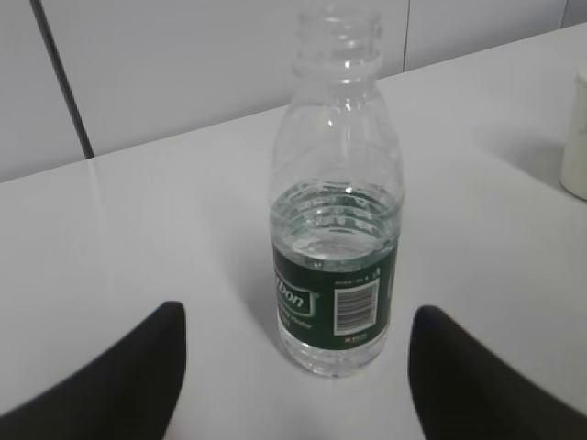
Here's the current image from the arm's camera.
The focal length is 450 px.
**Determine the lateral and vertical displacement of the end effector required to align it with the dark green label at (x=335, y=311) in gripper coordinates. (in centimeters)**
1.5 cm right; 3.9 cm down

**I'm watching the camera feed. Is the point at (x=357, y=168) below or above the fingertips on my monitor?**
above

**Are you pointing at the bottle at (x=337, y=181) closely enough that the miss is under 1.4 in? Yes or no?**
yes

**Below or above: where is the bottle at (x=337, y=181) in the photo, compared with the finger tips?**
above

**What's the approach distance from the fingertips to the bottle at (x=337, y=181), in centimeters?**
7.5 cm

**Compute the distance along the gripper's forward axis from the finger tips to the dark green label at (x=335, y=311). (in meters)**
0.070 m

